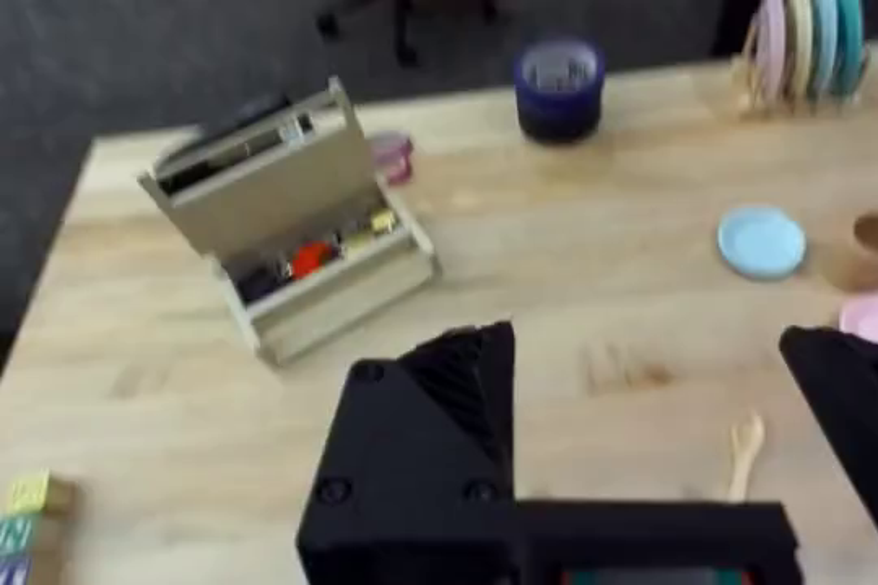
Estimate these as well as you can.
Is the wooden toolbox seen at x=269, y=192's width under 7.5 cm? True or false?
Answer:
false
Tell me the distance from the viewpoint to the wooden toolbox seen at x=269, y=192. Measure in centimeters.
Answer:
around 54.2 cm
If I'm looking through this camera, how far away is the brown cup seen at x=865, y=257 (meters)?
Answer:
around 0.492 m
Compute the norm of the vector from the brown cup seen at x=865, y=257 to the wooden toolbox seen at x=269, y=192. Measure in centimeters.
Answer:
around 52.3 cm
